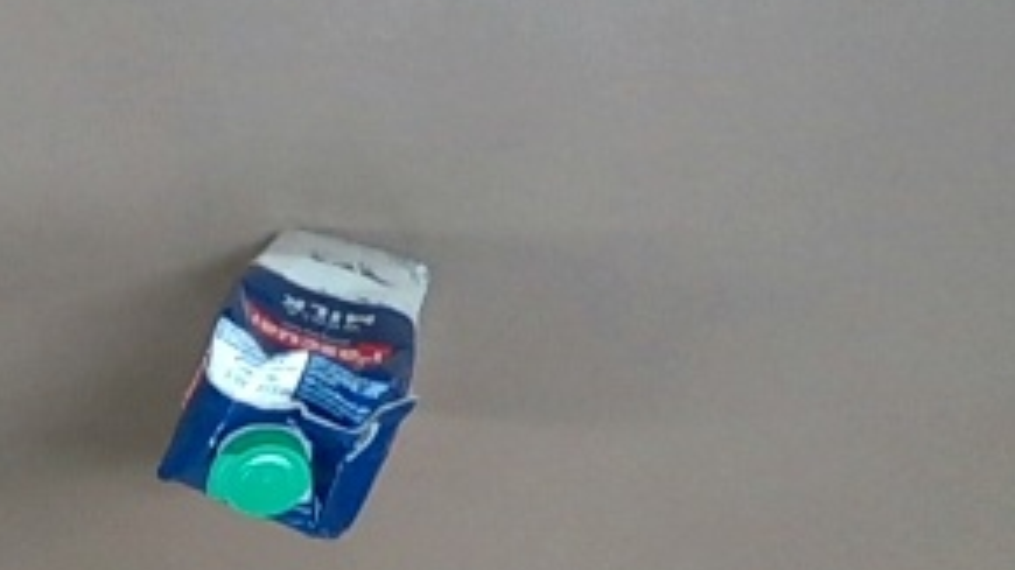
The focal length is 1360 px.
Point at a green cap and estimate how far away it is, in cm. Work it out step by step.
Pixel: (257, 473)
Endpoints: (211, 470), (309, 470)
Span in the image = 309 − 211 = 98 px
Real span ≈ 3.4 cm
Depth = focal length × real span / span in the image = 1360 × 3.4 / 98 = 47.2 cm
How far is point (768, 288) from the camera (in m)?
0.642
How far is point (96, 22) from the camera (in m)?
0.625
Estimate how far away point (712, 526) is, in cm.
66.5
